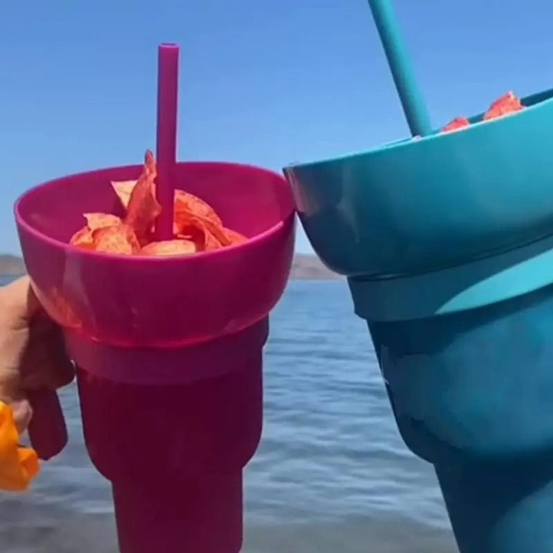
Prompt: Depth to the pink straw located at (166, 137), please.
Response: 0.807 m

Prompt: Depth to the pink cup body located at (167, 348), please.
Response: 0.778 m

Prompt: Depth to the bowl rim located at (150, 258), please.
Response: 0.739 m

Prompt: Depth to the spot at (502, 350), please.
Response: 0.734 m

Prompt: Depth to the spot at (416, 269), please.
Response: 0.733 m

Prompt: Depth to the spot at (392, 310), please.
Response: 0.747 m

